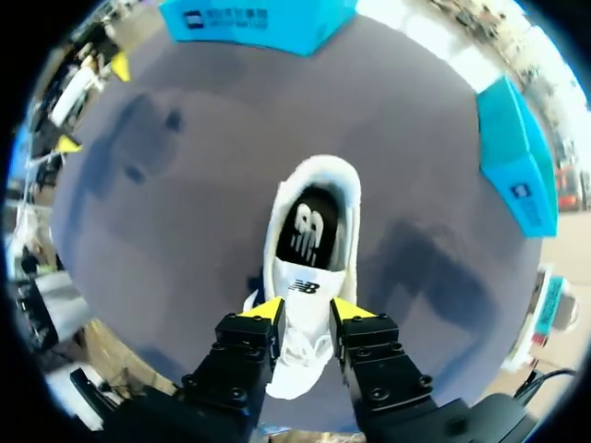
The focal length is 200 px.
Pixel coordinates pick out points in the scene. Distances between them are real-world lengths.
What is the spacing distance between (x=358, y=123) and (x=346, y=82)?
8.5cm

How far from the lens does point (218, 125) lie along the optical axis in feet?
0.75

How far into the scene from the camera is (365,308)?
247mm

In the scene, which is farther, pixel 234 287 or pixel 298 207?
pixel 234 287

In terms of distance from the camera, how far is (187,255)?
223 mm

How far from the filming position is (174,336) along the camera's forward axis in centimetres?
21.5

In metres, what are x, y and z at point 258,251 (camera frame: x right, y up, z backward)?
(-0.062, -0.030, -0.234)

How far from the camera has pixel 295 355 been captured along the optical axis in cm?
13.8

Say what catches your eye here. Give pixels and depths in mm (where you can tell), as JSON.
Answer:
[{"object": "raised tongue", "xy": [304, 286], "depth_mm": 142}, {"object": "shoe", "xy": [309, 198]}, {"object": "dark insole", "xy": [309, 227], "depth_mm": 198}]

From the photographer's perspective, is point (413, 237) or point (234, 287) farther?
point (413, 237)

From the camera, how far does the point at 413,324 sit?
25.6 cm

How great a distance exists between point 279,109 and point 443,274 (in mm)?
368

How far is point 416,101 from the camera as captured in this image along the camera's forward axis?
0.27 metres

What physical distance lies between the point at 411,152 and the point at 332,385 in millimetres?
397

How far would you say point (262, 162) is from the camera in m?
0.24

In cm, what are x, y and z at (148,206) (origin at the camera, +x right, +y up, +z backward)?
(-23.9, 3.1, -21.6)

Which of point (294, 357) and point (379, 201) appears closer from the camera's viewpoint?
point (294, 357)

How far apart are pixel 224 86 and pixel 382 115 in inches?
10.15
